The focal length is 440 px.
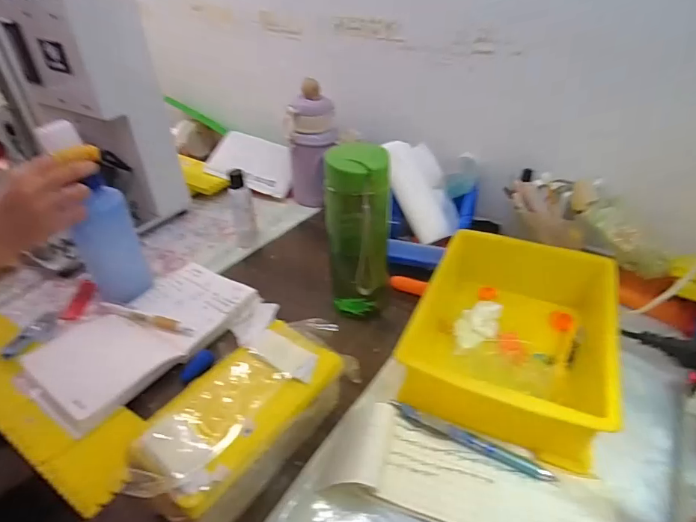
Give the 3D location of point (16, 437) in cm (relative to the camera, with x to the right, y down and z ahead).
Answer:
(-31.2, 16.7, 41.2)

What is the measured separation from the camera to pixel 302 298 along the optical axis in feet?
1.886

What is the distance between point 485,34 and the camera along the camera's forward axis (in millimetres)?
571

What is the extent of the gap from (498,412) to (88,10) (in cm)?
65.0

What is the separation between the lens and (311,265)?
2.082ft

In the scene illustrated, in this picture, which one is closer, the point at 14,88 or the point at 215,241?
the point at 14,88

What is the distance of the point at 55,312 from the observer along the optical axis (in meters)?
0.590

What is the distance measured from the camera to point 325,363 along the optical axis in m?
0.363

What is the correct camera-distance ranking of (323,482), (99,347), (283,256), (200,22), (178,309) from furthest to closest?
(200,22) → (283,256) → (178,309) → (99,347) → (323,482)

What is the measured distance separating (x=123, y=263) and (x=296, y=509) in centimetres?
36.4

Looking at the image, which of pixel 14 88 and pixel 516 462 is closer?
pixel 516 462

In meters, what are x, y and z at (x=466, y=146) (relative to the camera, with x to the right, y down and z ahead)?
(0.177, -0.171, 0.653)

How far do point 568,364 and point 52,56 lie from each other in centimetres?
73.4

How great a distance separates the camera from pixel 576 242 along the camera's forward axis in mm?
544

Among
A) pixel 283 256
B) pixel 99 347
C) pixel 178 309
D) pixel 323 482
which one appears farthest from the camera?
pixel 283 256

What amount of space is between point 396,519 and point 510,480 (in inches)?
3.97

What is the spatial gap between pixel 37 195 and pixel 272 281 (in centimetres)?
28.6

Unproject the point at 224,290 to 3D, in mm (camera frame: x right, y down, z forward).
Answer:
(-158, 38, 563)

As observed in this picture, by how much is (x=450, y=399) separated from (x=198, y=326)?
0.949 ft

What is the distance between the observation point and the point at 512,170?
61.9 centimetres

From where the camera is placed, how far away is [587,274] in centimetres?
49.4

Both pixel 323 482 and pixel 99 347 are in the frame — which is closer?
pixel 323 482

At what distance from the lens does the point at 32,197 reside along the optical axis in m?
0.423
